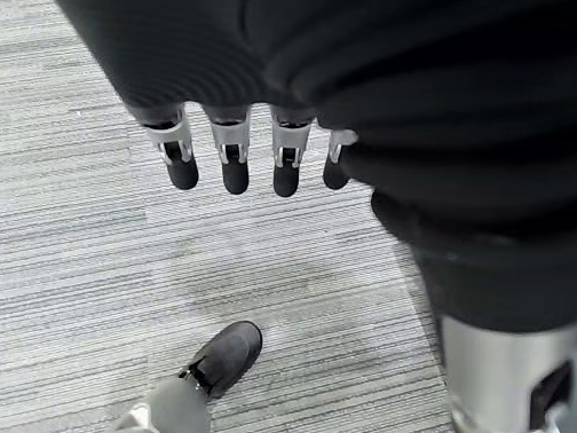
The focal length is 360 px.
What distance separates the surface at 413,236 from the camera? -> ~64 mm
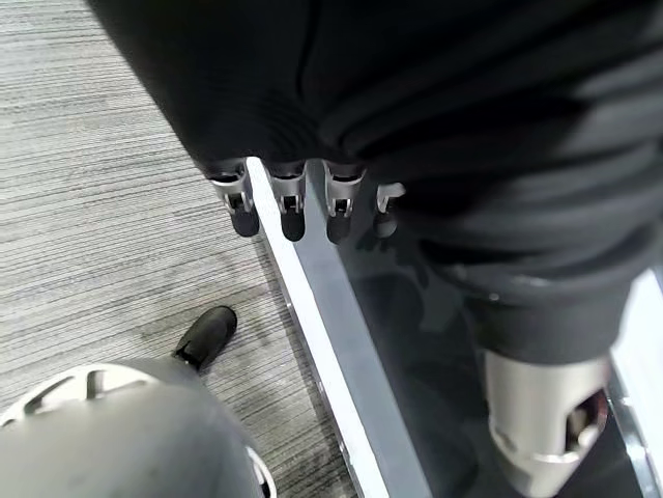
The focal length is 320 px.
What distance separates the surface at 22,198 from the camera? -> ~520 mm
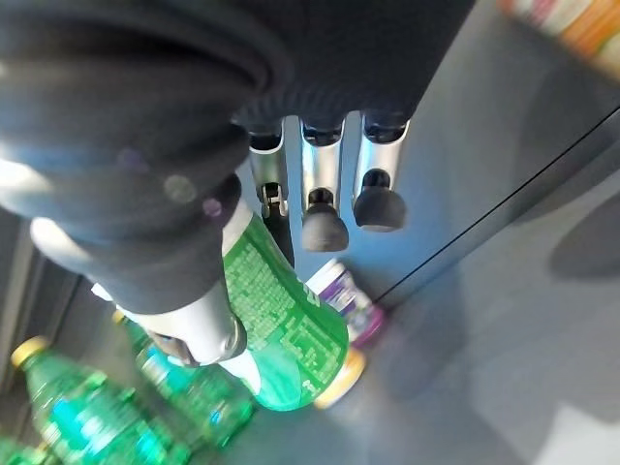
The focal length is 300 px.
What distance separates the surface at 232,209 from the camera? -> ~76 mm
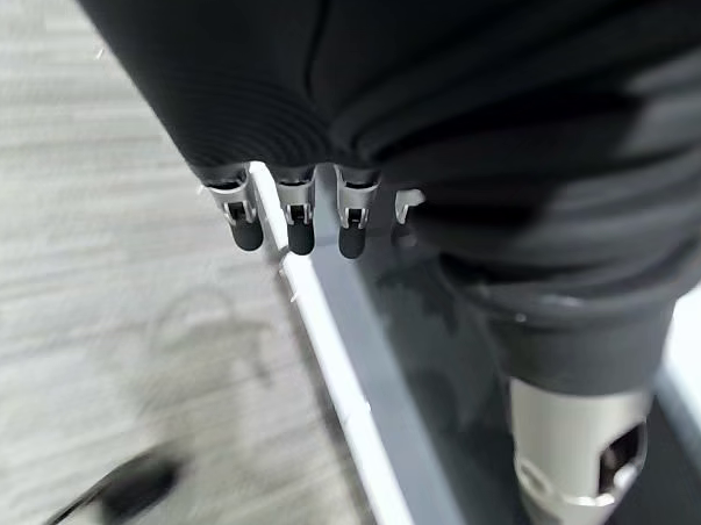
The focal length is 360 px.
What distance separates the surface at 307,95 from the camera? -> ~70 mm
